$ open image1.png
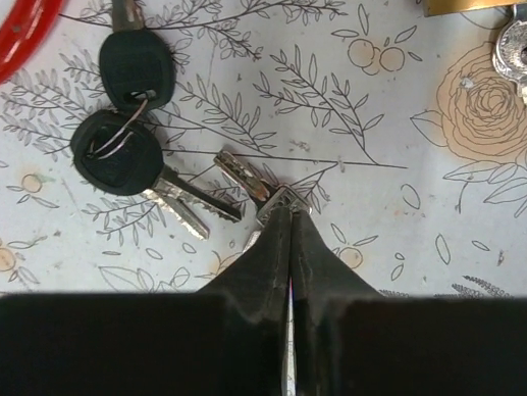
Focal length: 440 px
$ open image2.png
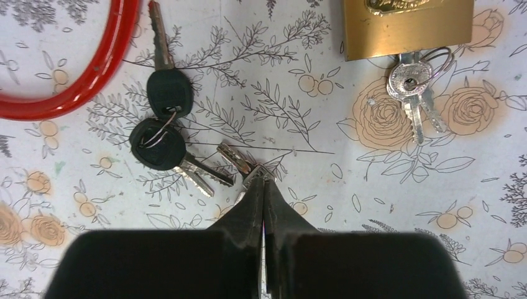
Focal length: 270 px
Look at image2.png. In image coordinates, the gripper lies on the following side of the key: right.
